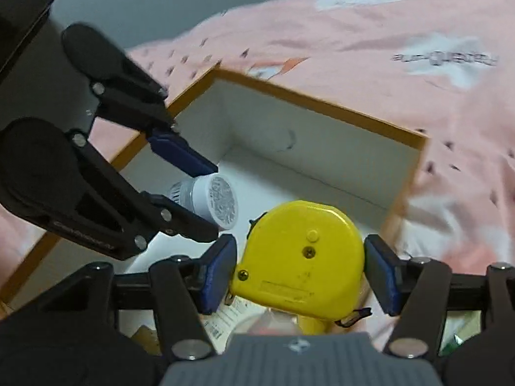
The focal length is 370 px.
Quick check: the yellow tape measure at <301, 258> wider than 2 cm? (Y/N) Y
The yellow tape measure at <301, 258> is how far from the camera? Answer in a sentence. The yellow tape measure at <301, 258> is at a depth of 134 mm.
